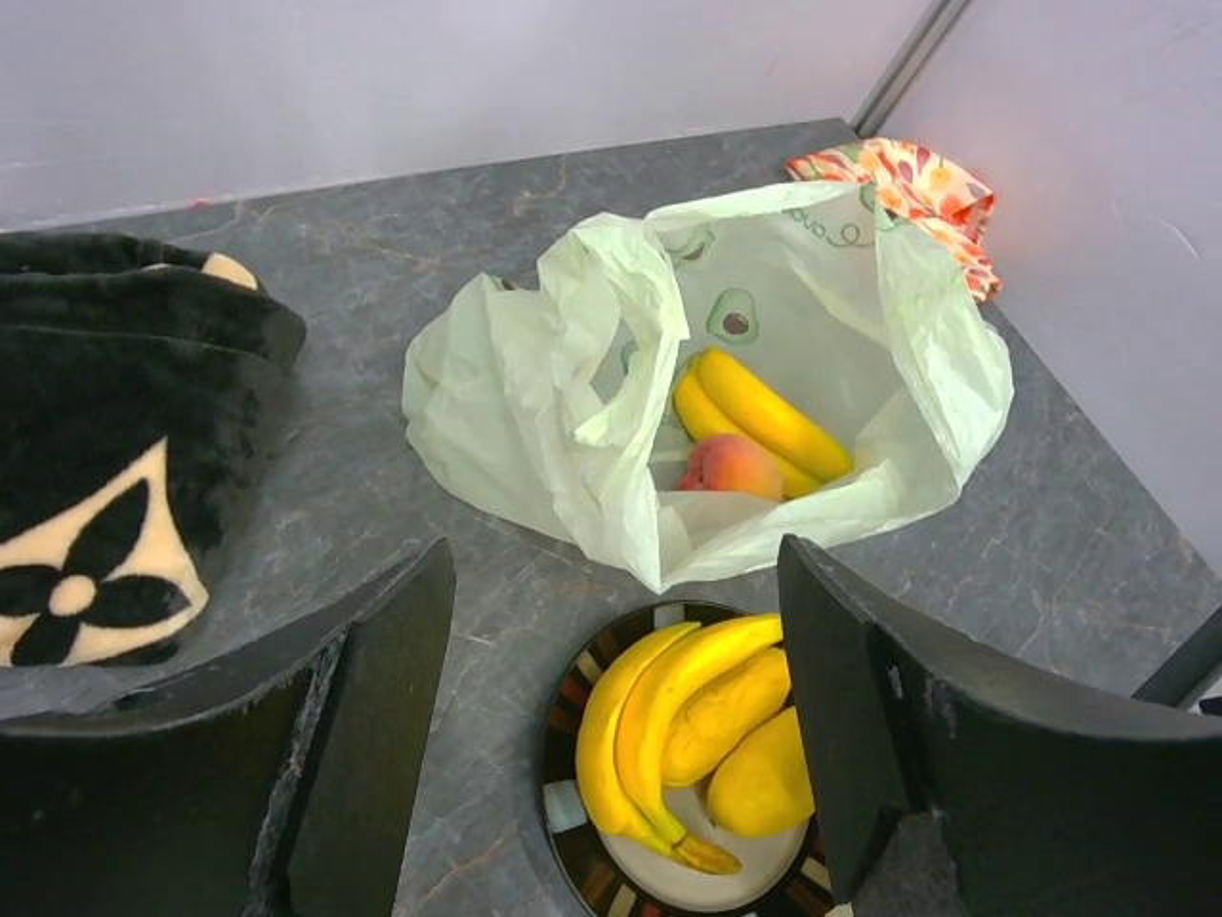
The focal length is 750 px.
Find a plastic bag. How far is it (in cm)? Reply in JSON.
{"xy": [537, 392], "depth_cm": 36.0}
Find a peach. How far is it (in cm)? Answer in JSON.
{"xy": [728, 463], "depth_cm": 54.0}
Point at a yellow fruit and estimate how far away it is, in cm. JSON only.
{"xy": [760, 793], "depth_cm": 44.2}
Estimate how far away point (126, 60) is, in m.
0.47
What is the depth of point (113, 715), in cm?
6.9
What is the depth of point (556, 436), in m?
0.33
